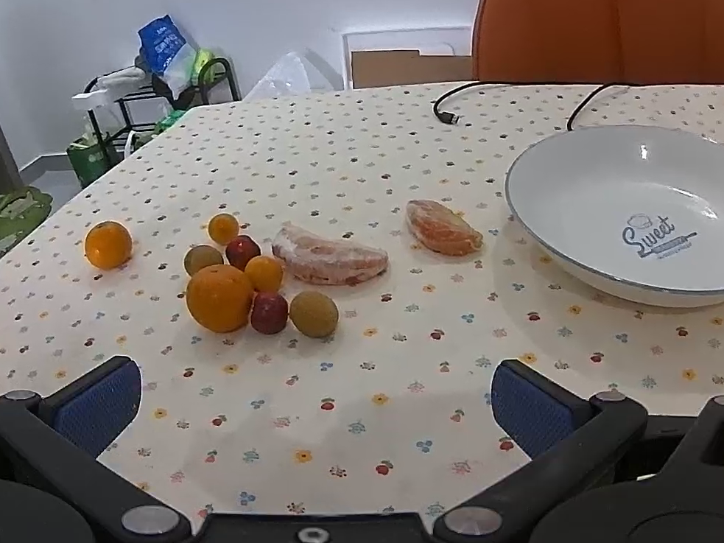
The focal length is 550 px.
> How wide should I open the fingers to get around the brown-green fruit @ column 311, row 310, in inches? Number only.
1.1
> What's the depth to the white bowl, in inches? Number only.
13.0
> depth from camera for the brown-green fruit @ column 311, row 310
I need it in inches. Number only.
12.0
